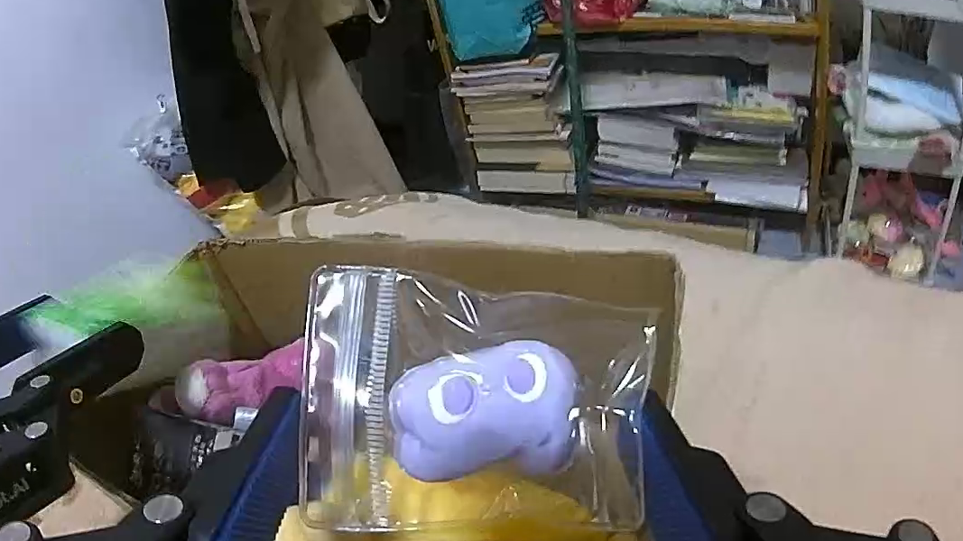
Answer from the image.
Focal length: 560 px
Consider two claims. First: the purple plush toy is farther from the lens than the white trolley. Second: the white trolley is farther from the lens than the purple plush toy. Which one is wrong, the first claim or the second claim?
The first claim.
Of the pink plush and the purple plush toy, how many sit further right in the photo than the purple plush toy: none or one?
None.
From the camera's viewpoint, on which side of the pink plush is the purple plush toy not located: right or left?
Left.
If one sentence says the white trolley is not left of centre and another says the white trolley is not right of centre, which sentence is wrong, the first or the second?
The second.
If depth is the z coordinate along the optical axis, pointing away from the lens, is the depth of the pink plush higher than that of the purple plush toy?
Yes.
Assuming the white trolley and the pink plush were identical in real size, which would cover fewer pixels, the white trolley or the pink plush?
The white trolley.
